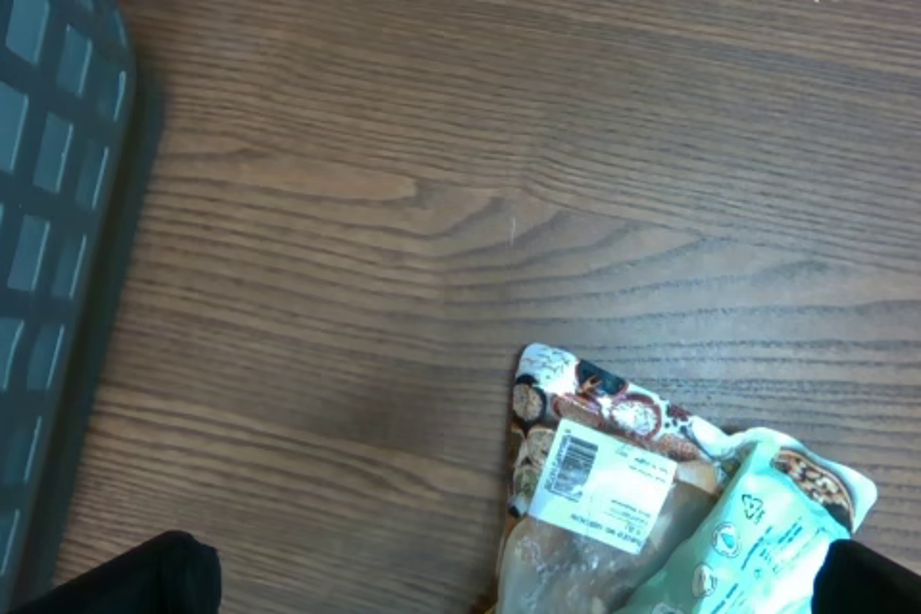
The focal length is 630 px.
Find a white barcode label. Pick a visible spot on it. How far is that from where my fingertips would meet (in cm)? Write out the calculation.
Where the fingertips would meet: at (502, 569), depth ~ 9.5 cm
White barcode label: at (606, 480), depth ~ 24.0 cm
Ahead = object depth - fingertip depth = 24.0 - 9.5 = 14.5 cm
Right of the fingertips ~ 3.8 cm
Down from the fingertips ~ 1.7 cm
Total distance = sqrt(ahead**2 + right**2 + down**2) = sqrt(14.5**2 + 3.8**2 + 1.7**2) = 15.1 cm
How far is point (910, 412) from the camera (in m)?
0.27
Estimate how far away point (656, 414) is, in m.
0.25
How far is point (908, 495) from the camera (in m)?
0.27
